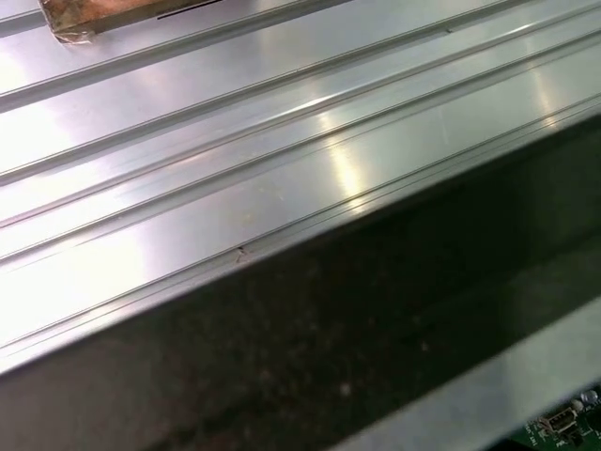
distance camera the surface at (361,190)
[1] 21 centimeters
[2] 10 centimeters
[1]

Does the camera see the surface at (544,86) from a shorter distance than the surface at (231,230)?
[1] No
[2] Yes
[1]

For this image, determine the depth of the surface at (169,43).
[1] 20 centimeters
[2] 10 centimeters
[1]

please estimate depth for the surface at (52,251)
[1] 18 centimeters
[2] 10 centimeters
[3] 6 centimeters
[1]

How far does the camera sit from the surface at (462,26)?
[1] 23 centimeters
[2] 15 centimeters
[1]

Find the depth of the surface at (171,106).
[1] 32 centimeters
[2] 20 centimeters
[2]

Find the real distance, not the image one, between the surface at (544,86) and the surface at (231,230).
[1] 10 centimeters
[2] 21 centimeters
[2]

